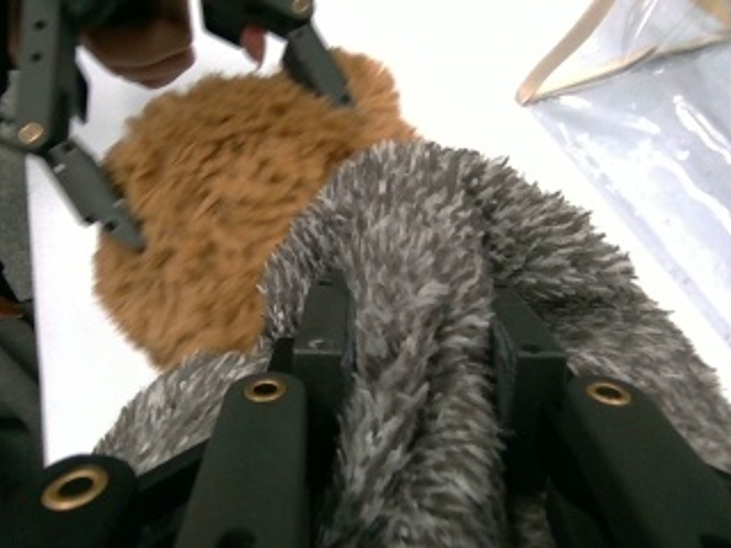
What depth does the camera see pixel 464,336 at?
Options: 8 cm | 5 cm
8 cm

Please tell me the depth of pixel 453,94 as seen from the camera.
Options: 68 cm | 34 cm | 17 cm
34 cm

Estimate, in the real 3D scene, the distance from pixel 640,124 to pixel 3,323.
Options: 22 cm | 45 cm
45 cm

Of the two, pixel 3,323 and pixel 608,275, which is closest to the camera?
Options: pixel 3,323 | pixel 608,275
pixel 608,275

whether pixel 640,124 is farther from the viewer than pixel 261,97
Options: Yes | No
Yes

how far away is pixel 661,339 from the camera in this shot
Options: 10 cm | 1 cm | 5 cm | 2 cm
10 cm

